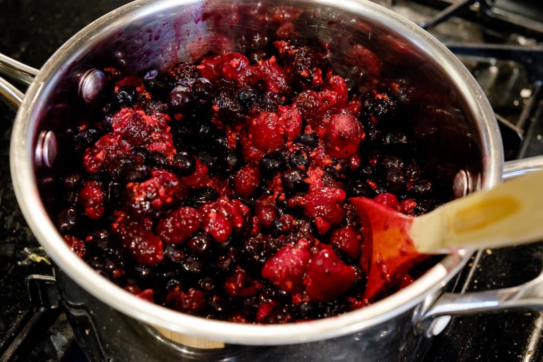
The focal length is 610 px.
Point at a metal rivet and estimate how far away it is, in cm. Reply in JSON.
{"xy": [46, 149], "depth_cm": 28.4}
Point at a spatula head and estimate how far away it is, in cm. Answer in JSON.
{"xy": [385, 245], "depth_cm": 28.2}
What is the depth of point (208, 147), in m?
0.335
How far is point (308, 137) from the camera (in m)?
0.328
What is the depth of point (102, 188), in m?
0.296
